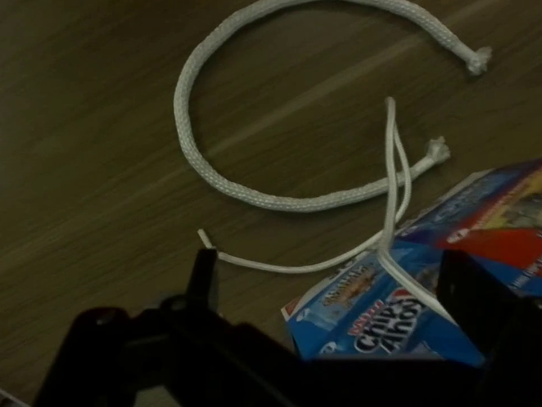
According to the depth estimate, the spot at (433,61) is 415 millimetres from the camera.
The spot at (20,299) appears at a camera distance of 380 millimetres.
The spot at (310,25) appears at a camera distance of 401 millimetres.
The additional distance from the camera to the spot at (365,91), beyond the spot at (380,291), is 113 millimetres.
